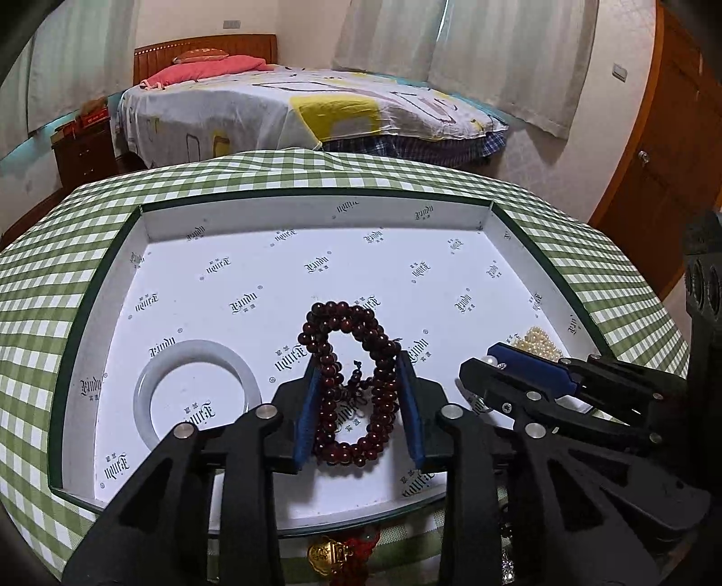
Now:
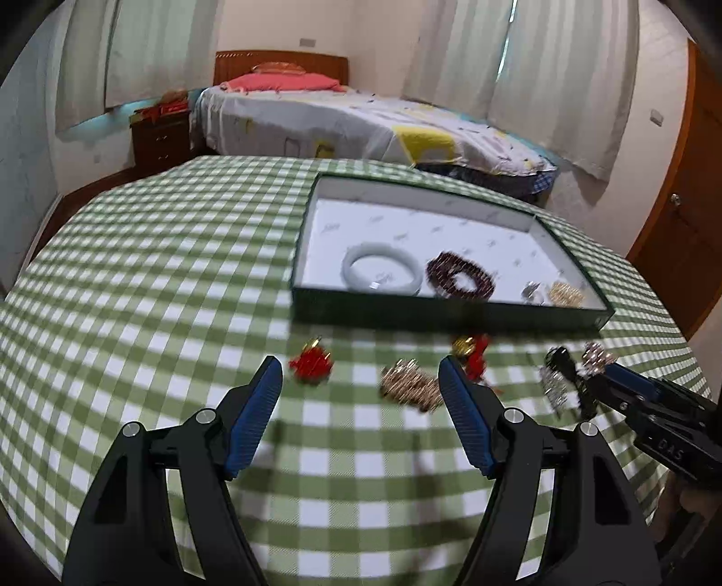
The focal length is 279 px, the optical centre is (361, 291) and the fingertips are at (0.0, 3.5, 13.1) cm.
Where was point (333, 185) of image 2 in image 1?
[162, 219]
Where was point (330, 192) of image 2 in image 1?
[158, 231]
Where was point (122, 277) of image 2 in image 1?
out of view
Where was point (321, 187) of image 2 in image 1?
[147, 225]
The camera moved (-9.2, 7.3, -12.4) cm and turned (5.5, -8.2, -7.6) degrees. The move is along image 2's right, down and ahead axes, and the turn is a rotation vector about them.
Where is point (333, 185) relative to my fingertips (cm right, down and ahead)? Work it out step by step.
In image 1: (162, 219)
Lens distortion: too large to triangulate
Depth ≈ 32.9 cm
Right of the camera ≈ -3.5 cm
Down from the camera ≈ -13.2 cm
Offset = (right, down, depth) − fingertips = (-3.5, -13.2, 32.9) − (0.0, 3.5, 13.1) = (-3.5, -16.7, 19.8) cm
Between the fingers? no
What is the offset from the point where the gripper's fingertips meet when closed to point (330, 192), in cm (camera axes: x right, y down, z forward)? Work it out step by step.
In image 1: (158, 231)
Lens distortion: too large to triangulate
Depth ≈ 33.4 cm
Right of the camera ≈ -4.0 cm
Down from the camera ≈ -12.4 cm
Offset = (right, down, depth) − fingertips = (-4.0, -12.4, 33.4) − (0.0, 3.5, 13.1) = (-4.0, -15.9, 20.3) cm
Between the fingers? no
